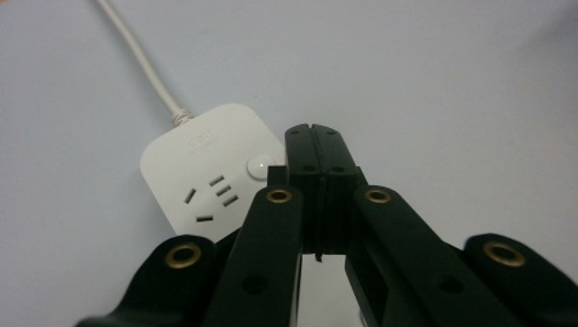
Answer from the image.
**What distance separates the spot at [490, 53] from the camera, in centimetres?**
24.7 centimetres

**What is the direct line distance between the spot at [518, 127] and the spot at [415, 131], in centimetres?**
7.8 centimetres

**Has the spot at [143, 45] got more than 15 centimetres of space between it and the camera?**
yes

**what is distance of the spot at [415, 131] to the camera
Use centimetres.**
20.4 centimetres

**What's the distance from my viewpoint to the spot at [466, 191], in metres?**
0.185 metres

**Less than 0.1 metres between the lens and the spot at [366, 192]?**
yes

